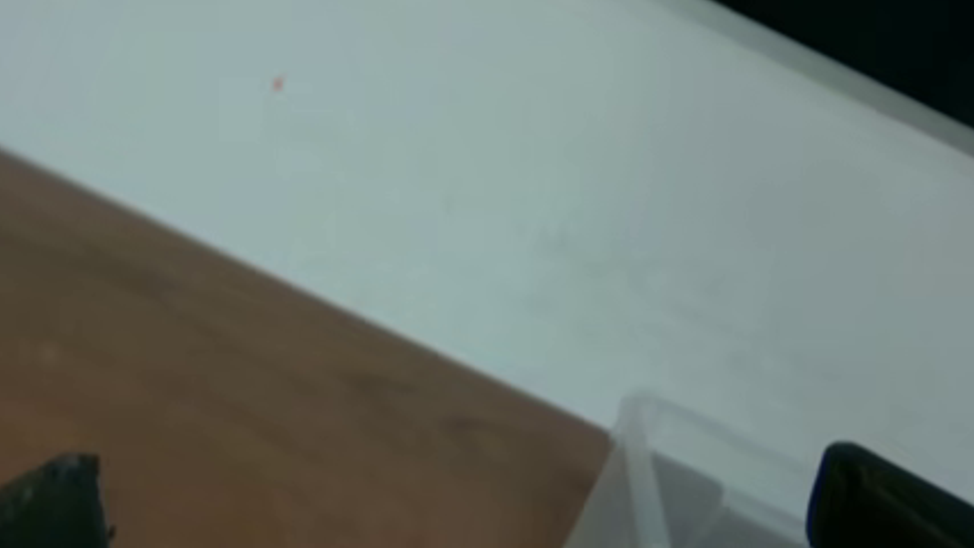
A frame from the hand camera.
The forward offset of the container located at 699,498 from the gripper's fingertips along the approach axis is 274 mm.
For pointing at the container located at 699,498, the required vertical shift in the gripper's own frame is down.
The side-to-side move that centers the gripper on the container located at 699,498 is 163 mm to the right.
